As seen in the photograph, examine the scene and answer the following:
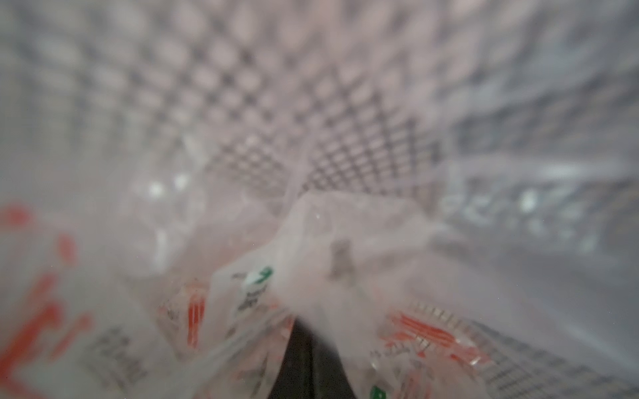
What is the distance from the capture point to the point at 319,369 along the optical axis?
2.44 inches

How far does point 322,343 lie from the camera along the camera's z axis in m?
0.072

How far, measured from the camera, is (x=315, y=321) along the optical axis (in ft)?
0.280
